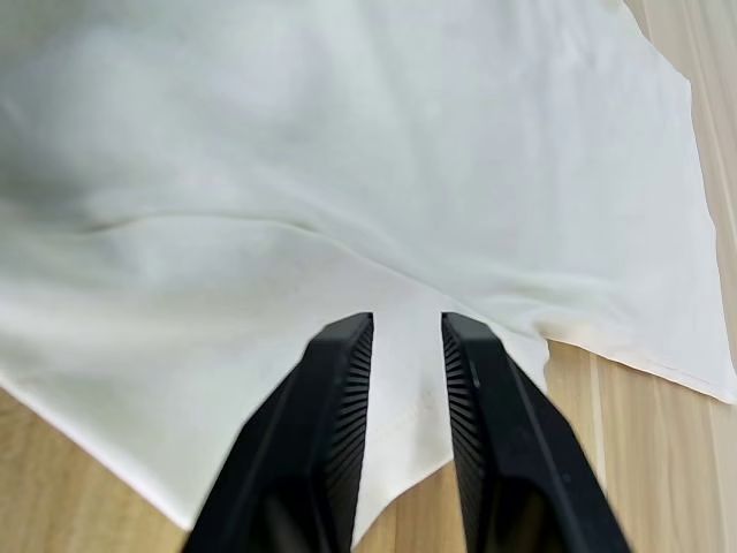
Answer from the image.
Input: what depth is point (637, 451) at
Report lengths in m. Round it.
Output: The depth is 0.21 m.
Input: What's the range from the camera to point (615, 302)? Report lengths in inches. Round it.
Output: It's about 9 in away.
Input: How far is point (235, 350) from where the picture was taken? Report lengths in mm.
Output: I'd say 107 mm.
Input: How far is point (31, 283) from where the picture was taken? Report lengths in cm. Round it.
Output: Depth: 9 cm.
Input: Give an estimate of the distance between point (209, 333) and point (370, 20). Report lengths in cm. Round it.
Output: 16 cm or so.
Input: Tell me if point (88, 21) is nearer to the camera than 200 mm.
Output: yes
